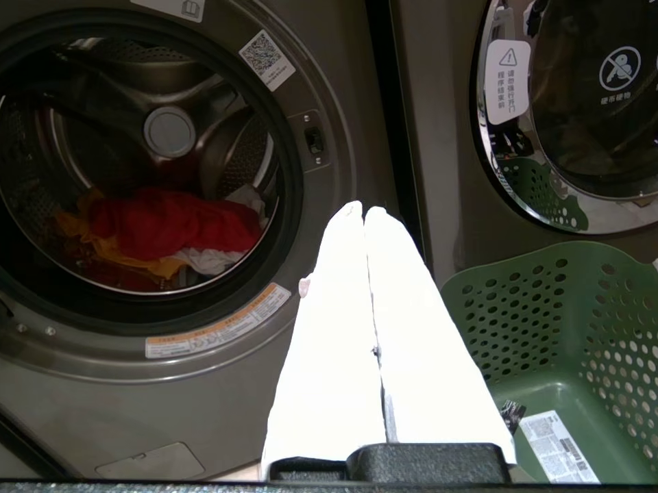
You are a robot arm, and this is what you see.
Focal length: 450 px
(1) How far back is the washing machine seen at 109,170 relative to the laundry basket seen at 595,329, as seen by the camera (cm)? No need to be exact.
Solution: 29 cm
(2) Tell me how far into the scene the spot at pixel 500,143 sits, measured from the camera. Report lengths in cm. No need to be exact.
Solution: 59 cm
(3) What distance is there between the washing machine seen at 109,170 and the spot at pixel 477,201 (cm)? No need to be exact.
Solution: 82 cm
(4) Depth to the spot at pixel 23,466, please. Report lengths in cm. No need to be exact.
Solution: 78 cm
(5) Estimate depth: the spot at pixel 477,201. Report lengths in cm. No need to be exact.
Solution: 65 cm
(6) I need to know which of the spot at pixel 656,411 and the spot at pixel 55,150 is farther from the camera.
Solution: the spot at pixel 55,150
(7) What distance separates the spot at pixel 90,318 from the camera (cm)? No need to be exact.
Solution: 63 cm
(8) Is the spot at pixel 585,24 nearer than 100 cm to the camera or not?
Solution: yes
